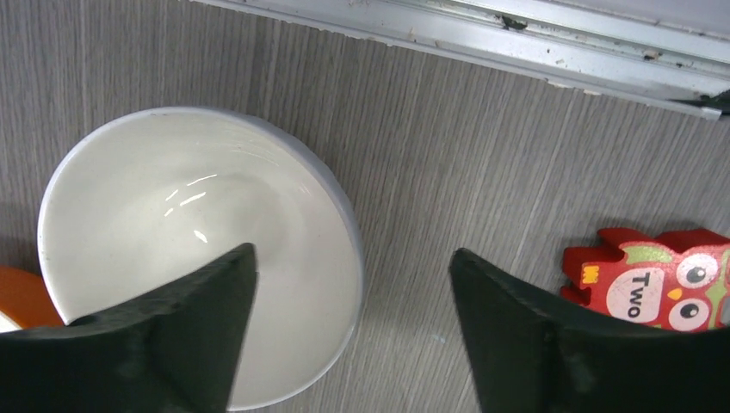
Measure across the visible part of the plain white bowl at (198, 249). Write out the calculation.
True span ≈ 11.4 cm
Edges: (59, 165), (357, 325)
Apparent span = √((357 − 59)² + (325 − 165)²) = 338 px
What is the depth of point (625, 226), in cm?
18.3
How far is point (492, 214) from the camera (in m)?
0.18
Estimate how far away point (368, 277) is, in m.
0.20
